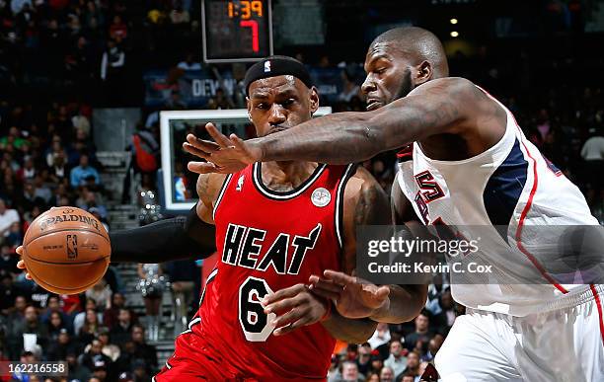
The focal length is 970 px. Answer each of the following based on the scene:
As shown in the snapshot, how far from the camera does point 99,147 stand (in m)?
18.5

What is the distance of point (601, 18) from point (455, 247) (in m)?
17.0

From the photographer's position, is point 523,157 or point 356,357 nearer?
point 523,157

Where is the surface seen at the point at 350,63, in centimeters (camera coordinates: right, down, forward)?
(94, -244, 1853)

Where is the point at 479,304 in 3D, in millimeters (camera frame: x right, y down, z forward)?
(752, 482, 4105)

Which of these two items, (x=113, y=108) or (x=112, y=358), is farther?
(x=113, y=108)

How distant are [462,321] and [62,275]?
5.94ft

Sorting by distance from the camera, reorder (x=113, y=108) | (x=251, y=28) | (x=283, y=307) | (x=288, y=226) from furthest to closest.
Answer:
(x=113, y=108) > (x=251, y=28) > (x=288, y=226) > (x=283, y=307)

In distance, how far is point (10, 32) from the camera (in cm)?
1941

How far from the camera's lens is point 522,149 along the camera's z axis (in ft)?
12.4

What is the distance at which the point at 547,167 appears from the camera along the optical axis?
153 inches

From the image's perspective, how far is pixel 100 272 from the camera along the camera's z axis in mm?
4531

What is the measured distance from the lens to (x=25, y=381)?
433 inches

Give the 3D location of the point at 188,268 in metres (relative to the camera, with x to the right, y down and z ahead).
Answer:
(-1.54, 1.05, 13.05)

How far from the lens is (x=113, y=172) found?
17.5m

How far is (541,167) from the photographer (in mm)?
3828

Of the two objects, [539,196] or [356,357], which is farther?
[356,357]

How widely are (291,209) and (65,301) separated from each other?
9732mm

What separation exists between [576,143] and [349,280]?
13688 mm

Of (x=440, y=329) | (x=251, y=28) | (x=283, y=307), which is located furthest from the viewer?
(x=440, y=329)

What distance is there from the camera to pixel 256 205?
14.5 ft

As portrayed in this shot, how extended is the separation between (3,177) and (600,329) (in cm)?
1381

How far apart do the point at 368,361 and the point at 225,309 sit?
7089 millimetres
